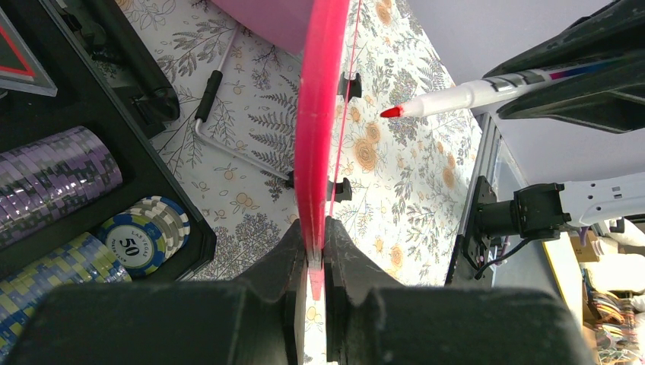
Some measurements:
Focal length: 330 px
Point to the marker, then give the depth in centimetres. <465, 96>, 12.0 cm
